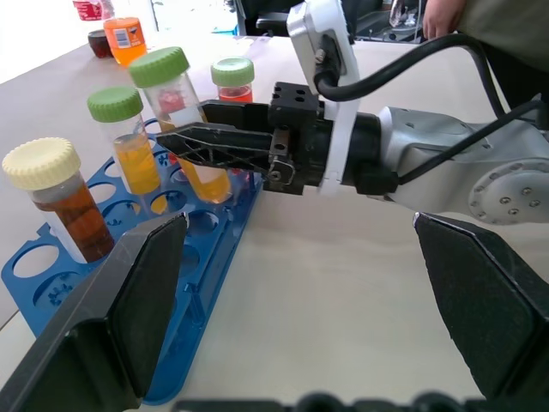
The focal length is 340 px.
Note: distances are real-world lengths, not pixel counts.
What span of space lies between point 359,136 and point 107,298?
0.17 m

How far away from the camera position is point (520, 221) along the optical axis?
0.20m

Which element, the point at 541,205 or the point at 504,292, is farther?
the point at 541,205

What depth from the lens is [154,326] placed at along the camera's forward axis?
0.08 meters

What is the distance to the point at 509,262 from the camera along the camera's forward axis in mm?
70

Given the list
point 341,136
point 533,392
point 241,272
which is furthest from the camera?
point 241,272

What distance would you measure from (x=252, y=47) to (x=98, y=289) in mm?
696

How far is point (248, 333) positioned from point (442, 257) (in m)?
0.17

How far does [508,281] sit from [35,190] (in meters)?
0.21

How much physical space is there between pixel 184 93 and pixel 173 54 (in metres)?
0.02

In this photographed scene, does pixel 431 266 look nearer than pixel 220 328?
Yes

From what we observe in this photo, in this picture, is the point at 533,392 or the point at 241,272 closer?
the point at 533,392

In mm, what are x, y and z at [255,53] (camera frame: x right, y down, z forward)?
(-36, -296, 648)

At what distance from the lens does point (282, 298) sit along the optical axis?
250 millimetres

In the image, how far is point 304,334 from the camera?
0.745ft

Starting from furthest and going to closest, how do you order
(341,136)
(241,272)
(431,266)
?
(241,272), (341,136), (431,266)

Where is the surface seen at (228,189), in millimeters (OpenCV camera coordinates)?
(-35, -14, 263)

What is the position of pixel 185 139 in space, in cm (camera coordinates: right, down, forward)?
(-5.5, -4.2, 20.9)

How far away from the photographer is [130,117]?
0.23 m

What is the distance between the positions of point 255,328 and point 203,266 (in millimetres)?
60

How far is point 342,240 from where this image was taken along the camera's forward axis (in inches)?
11.23

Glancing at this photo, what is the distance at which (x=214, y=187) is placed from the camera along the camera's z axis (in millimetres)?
251

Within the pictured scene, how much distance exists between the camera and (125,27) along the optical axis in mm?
584
